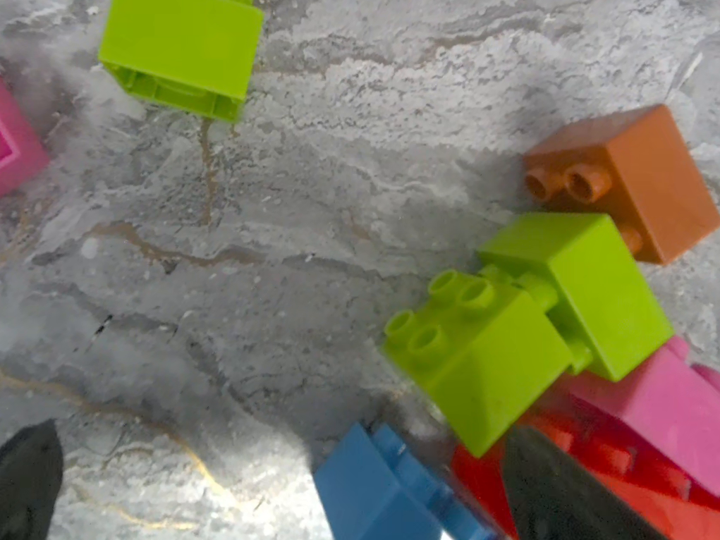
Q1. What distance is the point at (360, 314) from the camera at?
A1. 0.141m

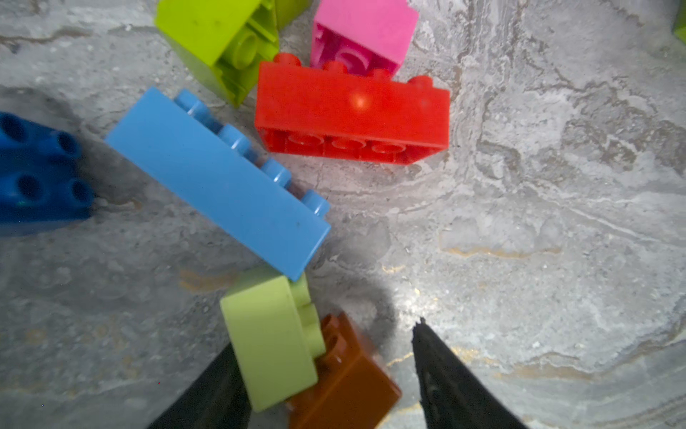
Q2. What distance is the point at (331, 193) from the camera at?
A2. 0.106m

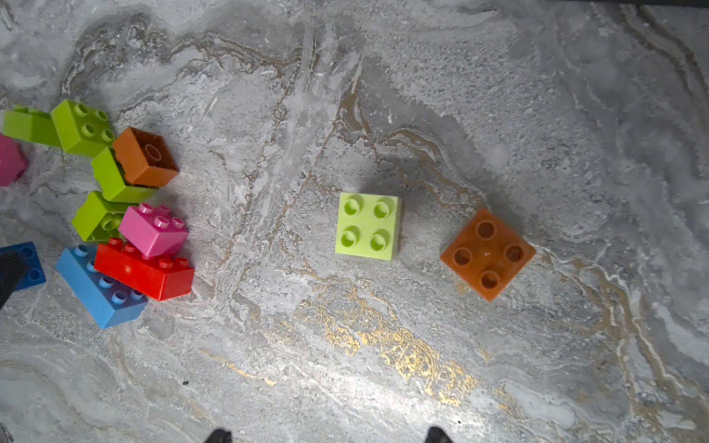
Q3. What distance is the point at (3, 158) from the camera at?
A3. 0.276m

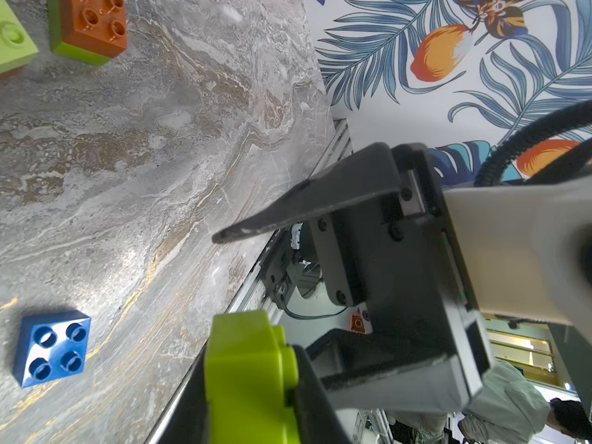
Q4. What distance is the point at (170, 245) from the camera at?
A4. 0.236m

